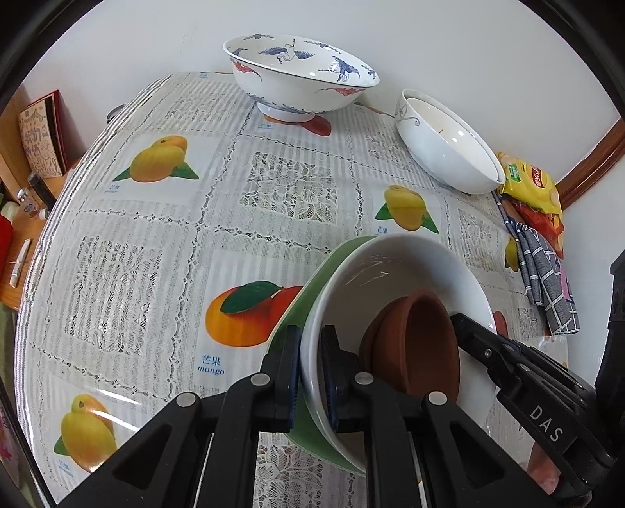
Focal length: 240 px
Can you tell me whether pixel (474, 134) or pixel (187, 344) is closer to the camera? pixel (187, 344)
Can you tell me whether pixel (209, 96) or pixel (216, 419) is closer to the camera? pixel (216, 419)
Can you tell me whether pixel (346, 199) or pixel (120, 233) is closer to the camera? pixel (120, 233)
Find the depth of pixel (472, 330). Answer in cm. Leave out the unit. 11.7
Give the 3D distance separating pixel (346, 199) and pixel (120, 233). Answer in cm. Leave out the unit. 19.3
